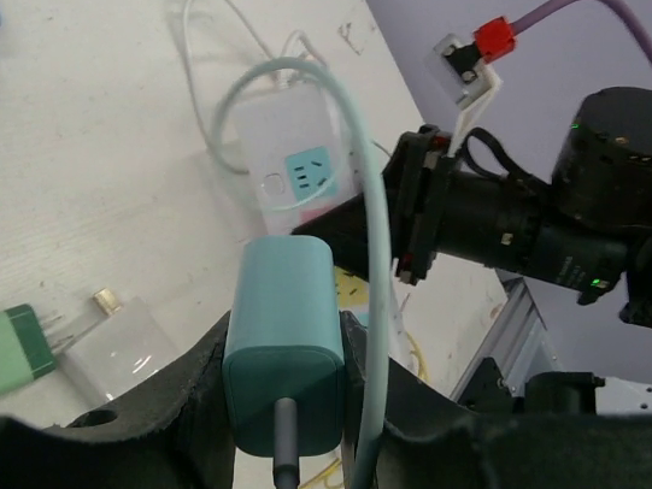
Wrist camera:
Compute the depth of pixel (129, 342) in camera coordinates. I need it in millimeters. About 283 mm.
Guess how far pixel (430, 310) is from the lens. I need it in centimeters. About 56.4 cm.
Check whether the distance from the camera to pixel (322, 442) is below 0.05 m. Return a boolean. False
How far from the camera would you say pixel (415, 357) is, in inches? About 20.2 in.
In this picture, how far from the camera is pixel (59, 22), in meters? About 0.335 m.
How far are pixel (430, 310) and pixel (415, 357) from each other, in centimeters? About 7.3 cm.
